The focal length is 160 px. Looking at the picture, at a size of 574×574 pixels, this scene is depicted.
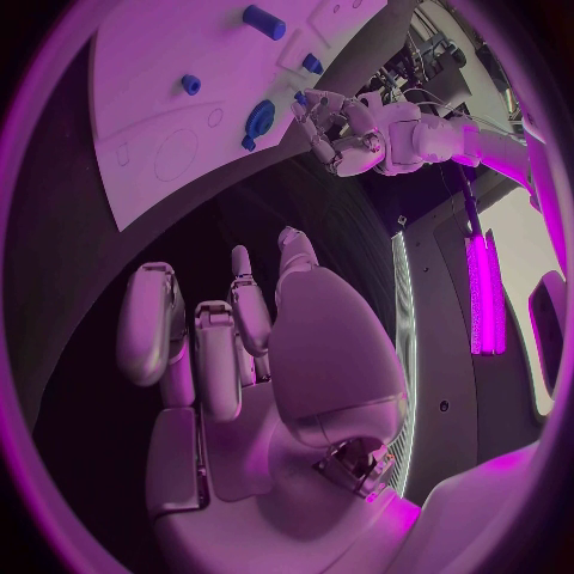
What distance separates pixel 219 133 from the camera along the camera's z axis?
0.659ft

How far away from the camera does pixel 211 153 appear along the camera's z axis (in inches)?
8.52

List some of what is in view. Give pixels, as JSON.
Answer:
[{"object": "board", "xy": [144, 72]}]

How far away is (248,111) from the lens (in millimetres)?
219
